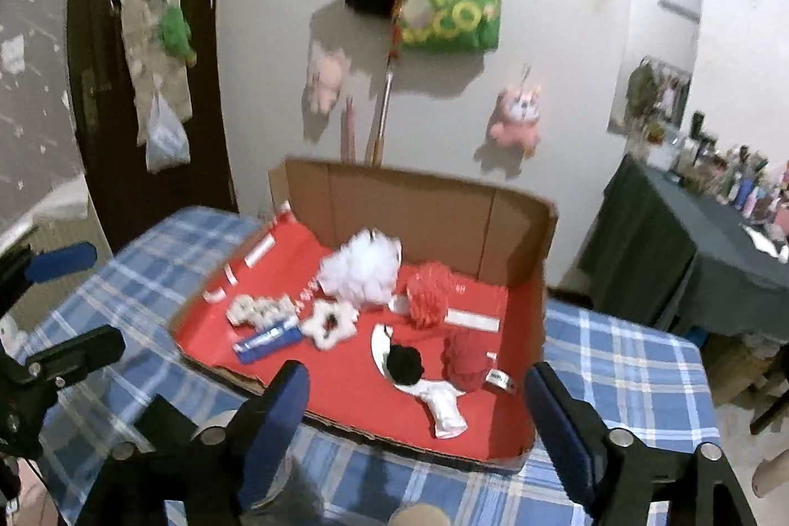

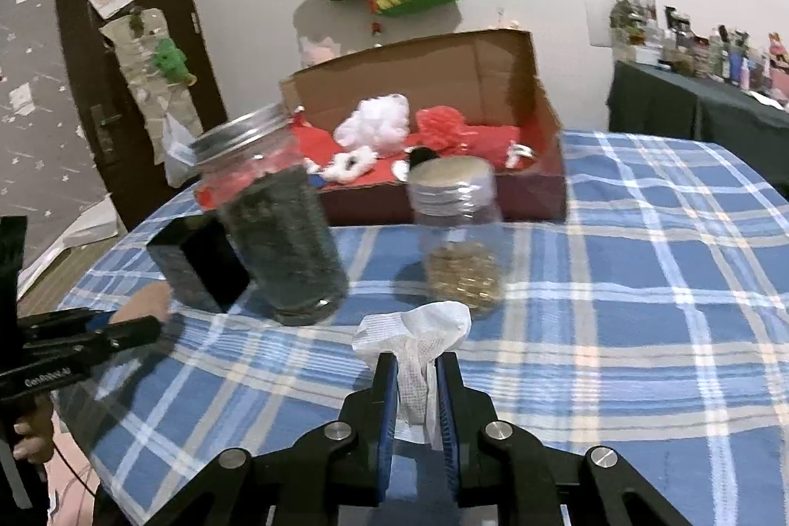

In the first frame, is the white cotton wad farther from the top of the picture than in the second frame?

Yes

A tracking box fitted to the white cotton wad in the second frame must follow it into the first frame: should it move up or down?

Down

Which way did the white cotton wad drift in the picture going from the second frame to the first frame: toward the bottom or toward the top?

Toward the bottom

